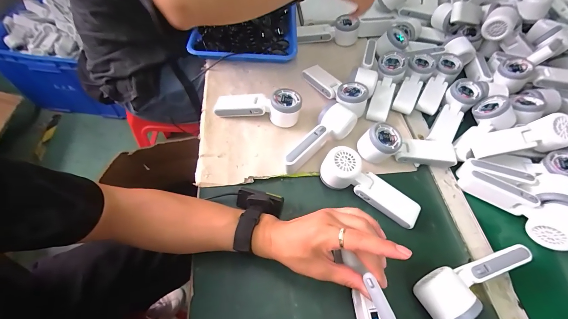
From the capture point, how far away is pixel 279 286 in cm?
35.0

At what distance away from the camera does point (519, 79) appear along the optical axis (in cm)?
52.8

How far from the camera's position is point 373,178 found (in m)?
0.417

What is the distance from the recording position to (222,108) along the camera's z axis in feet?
1.655

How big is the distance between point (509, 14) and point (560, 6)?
0.874 ft

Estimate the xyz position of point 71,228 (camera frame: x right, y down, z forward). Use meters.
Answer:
(-0.249, 0.081, 0.301)

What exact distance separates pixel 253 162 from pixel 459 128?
1.340ft

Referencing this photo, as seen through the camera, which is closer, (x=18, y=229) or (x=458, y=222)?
(x=18, y=229)

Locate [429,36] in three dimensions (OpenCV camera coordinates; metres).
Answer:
(0.385, -0.324, 0.680)

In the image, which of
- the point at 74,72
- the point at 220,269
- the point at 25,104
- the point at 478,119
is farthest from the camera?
the point at 25,104

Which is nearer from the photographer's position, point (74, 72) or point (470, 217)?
point (470, 217)

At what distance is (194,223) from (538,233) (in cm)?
51.6

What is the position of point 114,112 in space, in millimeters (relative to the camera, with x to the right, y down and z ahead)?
(-1024, -287, 1556)

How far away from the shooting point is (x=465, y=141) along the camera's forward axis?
0.482 meters

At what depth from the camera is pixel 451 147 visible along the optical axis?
18.20 inches

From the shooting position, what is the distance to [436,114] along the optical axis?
1.744 feet

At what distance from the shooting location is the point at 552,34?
58.8cm

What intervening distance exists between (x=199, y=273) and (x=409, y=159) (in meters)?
0.385

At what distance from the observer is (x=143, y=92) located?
664mm

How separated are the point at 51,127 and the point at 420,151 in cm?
197.0

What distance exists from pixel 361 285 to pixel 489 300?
0.215 m

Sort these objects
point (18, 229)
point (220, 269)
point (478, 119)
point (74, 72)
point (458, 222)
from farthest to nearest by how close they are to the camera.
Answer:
point (74, 72) → point (478, 119) → point (458, 222) → point (220, 269) → point (18, 229)
